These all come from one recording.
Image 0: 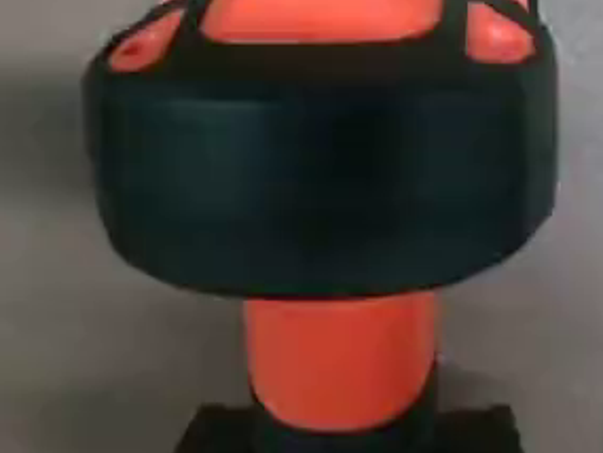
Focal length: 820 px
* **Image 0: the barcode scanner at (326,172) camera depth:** 82 millimetres.
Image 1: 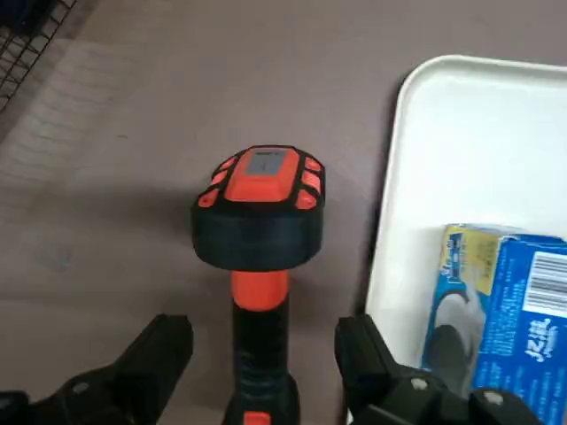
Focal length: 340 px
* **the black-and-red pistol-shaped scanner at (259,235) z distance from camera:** 152 millimetres.
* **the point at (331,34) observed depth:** 236 millimetres.
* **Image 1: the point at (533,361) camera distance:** 187 millimetres.
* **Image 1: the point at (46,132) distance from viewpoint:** 255 millimetres.
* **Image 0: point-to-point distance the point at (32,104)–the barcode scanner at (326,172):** 139 millimetres.
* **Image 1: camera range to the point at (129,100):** 249 millimetres.
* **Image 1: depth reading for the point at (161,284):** 257 millimetres.
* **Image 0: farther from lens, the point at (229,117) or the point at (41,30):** The point at (41,30).
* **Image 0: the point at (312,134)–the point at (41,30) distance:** 138 millimetres.
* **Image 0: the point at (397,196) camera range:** 82 millimetres.
